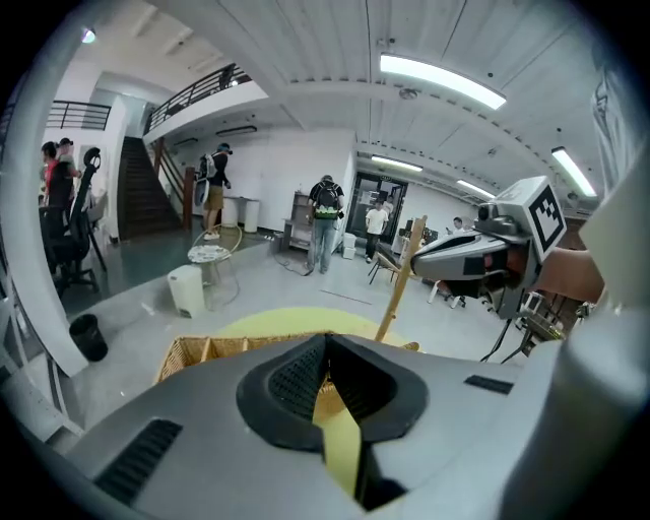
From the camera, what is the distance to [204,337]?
212mm

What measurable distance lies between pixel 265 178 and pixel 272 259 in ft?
6.20

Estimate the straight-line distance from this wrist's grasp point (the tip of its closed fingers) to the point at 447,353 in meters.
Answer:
1.95

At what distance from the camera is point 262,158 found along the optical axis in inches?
116.74

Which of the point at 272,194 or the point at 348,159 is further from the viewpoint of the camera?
the point at 272,194

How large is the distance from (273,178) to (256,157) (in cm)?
71.5

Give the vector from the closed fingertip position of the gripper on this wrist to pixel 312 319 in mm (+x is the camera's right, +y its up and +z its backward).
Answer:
(-51, -140, -357)

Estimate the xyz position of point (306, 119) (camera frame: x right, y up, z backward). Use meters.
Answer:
(-0.386, 2.778, -2.406)

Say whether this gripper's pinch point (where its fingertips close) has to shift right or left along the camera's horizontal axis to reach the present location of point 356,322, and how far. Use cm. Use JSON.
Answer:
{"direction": "right", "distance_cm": 9.5}

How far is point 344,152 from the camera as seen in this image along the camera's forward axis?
268.8cm

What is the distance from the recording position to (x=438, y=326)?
1.63 meters

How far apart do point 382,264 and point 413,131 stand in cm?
255.6

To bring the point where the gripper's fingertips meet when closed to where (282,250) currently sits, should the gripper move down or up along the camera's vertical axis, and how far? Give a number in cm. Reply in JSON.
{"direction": "up", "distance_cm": 23.7}

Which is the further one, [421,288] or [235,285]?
[421,288]

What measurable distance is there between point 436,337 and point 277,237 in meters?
3.13

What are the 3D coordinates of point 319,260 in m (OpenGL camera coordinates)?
(-0.110, -0.029, -2.675)

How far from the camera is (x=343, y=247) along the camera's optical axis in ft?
12.15

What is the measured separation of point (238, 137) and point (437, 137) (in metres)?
4.35

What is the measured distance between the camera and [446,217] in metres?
4.42

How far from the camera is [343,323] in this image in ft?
1.54

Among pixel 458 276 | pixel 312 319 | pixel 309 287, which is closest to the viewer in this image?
pixel 458 276

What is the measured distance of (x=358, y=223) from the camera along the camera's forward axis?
5.46 meters

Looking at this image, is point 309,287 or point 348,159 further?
point 348,159

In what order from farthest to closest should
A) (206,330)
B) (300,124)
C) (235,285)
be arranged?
(300,124) > (235,285) > (206,330)

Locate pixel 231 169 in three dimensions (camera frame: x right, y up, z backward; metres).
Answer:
(-2.354, 2.240, -3.136)

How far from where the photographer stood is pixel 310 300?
1806mm

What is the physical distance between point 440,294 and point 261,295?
123.35 inches
